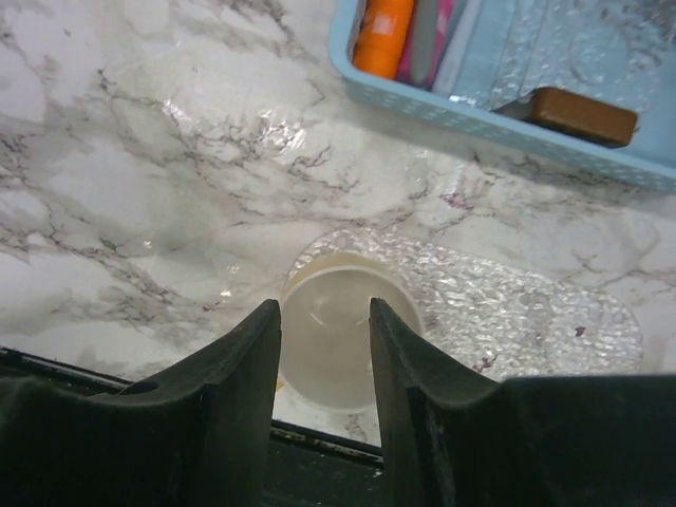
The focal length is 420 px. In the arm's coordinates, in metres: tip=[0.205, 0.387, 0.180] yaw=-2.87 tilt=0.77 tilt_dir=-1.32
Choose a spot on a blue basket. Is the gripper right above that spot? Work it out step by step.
Blue basket: pixel (646, 164)
Spot straight below the gripper: (328, 280)
Error right in the image ~ 0.181 m
Error up in the image ~ 0.060 m
Image right, in the arm's axes = (cos(yaw), sin(yaw)) = (cos(-2.87), sin(-2.87)) = (-0.963, -0.268)
Image up, in the arm's axes = (-sin(yaw), cos(yaw)) = (0.268, -0.963)
Move = error right * image right + error up * image up = 0.181 * (-0.963, -0.268) + 0.060 * (0.268, -0.963) = (-0.158, -0.106) m
New position = tip + move = (0.205, 0.387) + (-0.158, -0.106) = (0.047, 0.281) m
Distance to move = sqrt((-0.158)**2 + (-0.106)**2) = 0.190 m
Lined up (within 0.02 m)? 0.190 >= 0.02, so no
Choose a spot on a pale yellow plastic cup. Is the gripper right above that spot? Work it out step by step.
Pale yellow plastic cup: pixel (324, 361)
Spot straight below the gripper: (328, 280)
Error right in the image ~ -0.004 m
Error up in the image ~ -0.051 m
Image right, in the arm's axes = (cos(yaw), sin(yaw)) = (cos(-2.87), sin(-2.87)) = (-0.963, -0.268)
Image up, in the arm's axes = (-sin(yaw), cos(yaw)) = (0.268, -0.963)
Move = error right * image right + error up * image up = -0.004 * (-0.963, -0.268) + (-0.051) * (0.268, -0.963) = (-0.010, 0.050) m
New position = tip + move = (0.205, 0.387) + (-0.010, 0.050) = (0.195, 0.437) m
Distance to move = sqrt((-0.010)**2 + 0.050**2) = 0.051 m
Lined up (within 0.02 m)? 0.051 >= 0.02, so no
